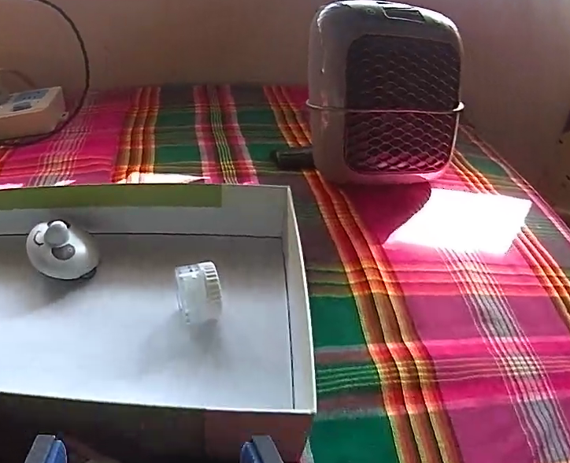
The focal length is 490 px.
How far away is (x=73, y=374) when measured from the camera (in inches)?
7.58

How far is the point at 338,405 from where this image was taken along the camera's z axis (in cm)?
19.8

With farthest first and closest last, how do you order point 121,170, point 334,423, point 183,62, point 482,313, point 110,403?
1. point 183,62
2. point 121,170
3. point 482,313
4. point 334,423
5. point 110,403

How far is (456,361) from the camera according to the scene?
8.87 inches

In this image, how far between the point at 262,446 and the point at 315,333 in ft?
0.420

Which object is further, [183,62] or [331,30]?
[183,62]

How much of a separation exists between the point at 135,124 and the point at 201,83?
0.134 meters

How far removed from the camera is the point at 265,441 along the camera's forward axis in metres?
0.109

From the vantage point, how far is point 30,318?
0.709ft

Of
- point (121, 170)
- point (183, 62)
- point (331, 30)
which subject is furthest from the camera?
point (183, 62)

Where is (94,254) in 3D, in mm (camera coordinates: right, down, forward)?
(-103, 11, 249)

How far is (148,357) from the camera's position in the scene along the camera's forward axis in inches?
8.11

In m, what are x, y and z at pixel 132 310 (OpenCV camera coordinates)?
(-0.075, 0.039, 0.229)

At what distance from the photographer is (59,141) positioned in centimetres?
39.9

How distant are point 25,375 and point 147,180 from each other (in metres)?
0.179

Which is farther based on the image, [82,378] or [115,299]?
[115,299]

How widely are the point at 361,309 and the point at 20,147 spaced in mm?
332

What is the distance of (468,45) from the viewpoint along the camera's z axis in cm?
54.4

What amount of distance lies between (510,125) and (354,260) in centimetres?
45.9

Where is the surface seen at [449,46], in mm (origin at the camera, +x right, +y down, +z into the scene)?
(121, -131, 312)

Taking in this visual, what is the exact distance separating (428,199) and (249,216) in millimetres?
154

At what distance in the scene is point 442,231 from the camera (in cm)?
32.4
